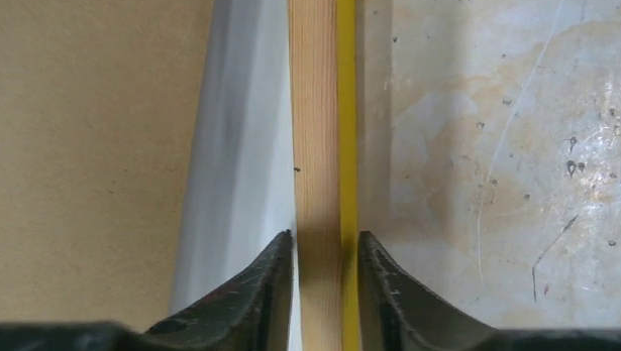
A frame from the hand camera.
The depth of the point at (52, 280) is 21 centimeters.
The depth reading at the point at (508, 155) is 13 centimeters.
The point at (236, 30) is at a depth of 15 centimeters.
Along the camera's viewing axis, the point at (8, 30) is 19 centimeters out.
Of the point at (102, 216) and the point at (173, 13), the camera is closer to the point at (173, 13).
